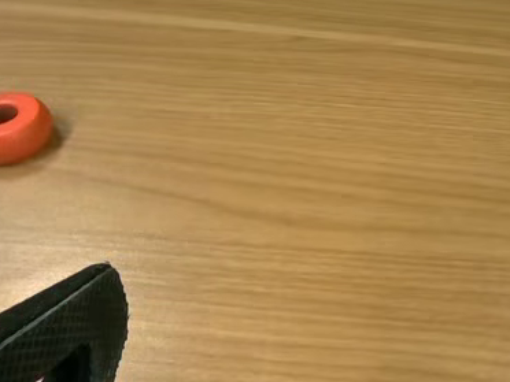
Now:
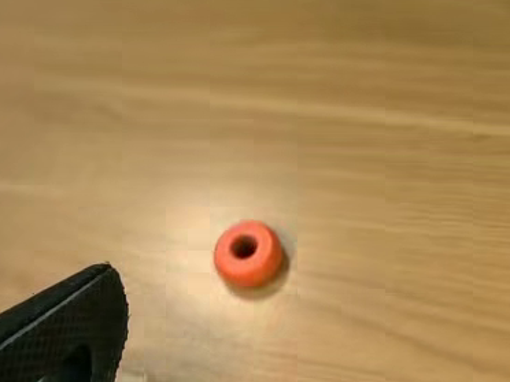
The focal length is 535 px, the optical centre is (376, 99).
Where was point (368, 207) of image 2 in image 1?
[169, 92]
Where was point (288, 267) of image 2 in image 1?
[60, 146]
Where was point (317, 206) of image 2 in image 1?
[106, 91]
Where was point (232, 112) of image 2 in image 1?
[12, 16]
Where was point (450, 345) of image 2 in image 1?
[255, 205]
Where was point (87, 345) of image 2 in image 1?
on the gripper
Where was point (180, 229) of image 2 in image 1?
out of view
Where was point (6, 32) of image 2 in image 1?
out of view
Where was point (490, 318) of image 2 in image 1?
[303, 179]
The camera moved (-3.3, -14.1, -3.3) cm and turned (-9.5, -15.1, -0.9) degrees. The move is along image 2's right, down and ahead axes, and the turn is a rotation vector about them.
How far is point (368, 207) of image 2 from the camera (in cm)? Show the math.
Same point in image 1: (169, 92)
Lens distortion: small
Without the rotation = (169, 92) rotated by (9.5, 15.1, 0.9) degrees = (318, 3)
Parallax in y = 3 - 207 = -204 px
Pixels from centre = 3 - 99 = -96 px
Depth = (focal length * move down - pixels from centre * move ahead) / parallax = (535 * (-14.1) - (-96) * (-3.3)) / (-204) = (-7543.5 - 316.8) / (-204) = -7860.3 / (-204) = 38.5 cm
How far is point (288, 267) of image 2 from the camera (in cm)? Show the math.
Same point in image 1: (60, 146)
Lens distortion: small
Without the rotation = (60, 146) rotated by (9.5, 15.1, 0.9) degrees = (228, 53)
Parallax in y = 53 - 267 = -214 px
Pixels from centre = 53 - 99 = -46 px
Depth = (focal length * move down - pixels from centre * move ahead) / parallax = (535 * (-14.1) - (-46) * (-3.3)) / (-214) = (-7543.5 - 151.8) / (-214) = -7695.3 / (-214) = 36.0 cm
